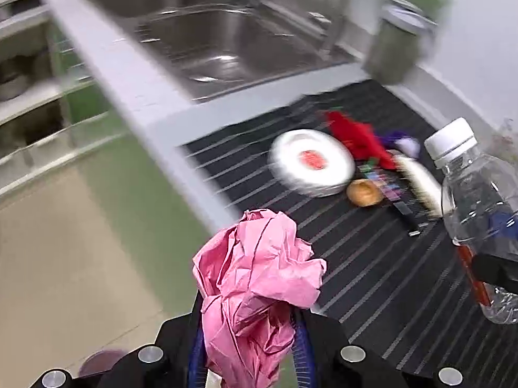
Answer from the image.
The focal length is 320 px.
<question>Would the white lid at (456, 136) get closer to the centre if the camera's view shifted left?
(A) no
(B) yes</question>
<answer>A</answer>
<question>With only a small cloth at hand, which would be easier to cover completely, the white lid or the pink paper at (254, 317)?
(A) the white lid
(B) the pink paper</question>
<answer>A</answer>
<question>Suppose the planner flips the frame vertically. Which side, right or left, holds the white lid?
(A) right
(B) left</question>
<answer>A</answer>
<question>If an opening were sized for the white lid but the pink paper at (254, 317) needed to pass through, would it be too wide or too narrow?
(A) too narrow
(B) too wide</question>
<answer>A</answer>
